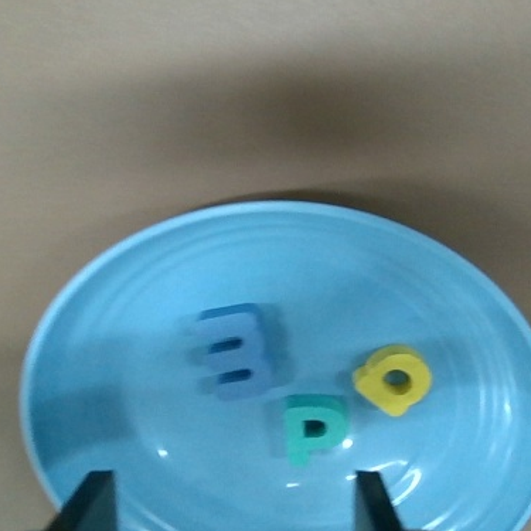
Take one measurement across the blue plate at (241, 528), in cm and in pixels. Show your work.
Physical size ≈ 19.0 cm
Opposite edges: (47, 491), (524, 320)
Apparent size = sqrt((524 - 47)^2 + (491 - 320)^2) = 507 px
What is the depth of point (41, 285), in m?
0.21
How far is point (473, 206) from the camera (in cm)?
18.4
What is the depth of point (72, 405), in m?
0.21
